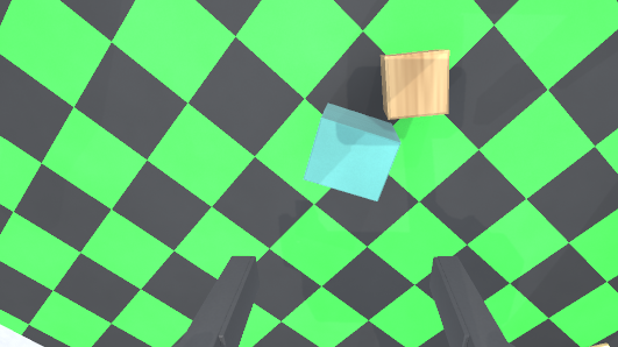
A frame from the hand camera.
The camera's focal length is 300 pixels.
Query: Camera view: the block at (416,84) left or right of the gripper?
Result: Right.
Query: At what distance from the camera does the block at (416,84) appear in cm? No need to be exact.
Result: 14 cm.
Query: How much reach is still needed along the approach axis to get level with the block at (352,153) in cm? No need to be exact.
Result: 4 cm.
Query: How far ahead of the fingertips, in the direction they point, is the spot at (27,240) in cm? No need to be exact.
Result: 9 cm.
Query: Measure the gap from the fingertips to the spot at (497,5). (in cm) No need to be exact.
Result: 15 cm.
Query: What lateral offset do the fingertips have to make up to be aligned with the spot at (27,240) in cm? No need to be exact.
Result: 23 cm to the left.
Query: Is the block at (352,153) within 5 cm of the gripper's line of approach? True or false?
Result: True.
